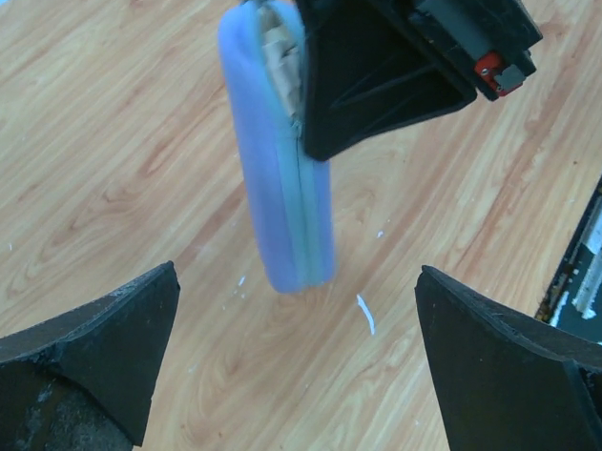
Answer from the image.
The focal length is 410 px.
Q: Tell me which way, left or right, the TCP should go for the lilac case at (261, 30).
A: Left.
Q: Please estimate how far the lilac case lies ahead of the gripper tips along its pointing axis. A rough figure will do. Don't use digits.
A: Twelve centimetres.
